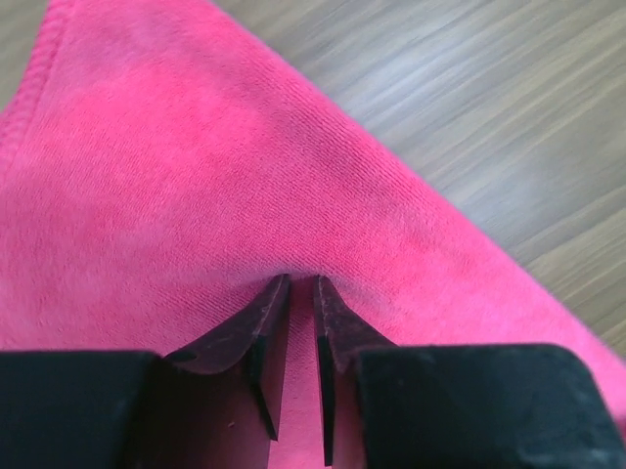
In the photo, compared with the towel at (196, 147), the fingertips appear lower.
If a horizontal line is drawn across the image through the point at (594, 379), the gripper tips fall above it.
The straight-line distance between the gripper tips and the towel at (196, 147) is 64 millimeters.
